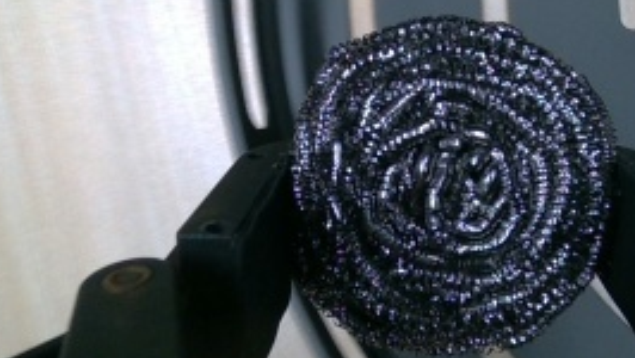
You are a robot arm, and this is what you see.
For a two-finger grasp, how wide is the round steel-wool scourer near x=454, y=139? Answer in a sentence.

The real-world width of the round steel-wool scourer near x=454, y=139 is close to 47 mm.

